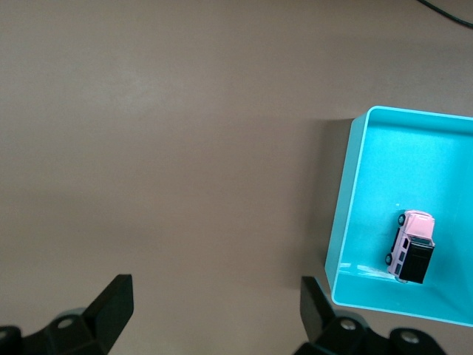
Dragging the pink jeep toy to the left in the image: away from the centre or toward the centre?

toward the centre

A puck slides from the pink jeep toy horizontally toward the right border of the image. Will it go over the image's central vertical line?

no

